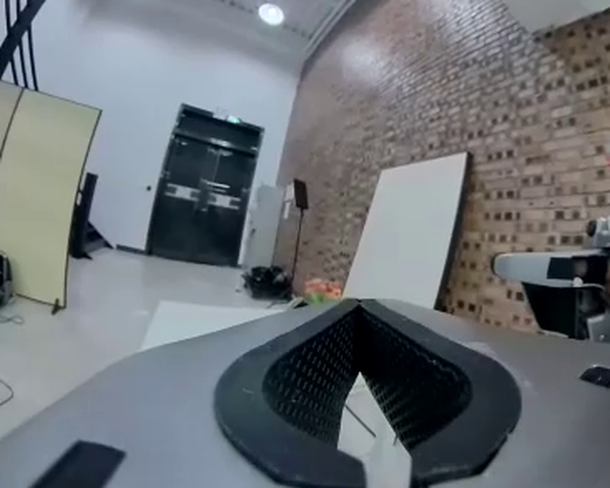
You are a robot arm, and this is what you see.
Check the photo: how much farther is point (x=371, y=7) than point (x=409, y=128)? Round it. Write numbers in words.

Seventy-eight centimetres.

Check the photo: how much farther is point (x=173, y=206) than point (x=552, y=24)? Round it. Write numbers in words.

Four hundred fifty-three centimetres.

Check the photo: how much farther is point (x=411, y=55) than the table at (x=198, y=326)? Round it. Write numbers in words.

Ninety-two centimetres.

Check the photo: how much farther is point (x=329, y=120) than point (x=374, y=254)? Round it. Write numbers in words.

One hundred fifty-nine centimetres.

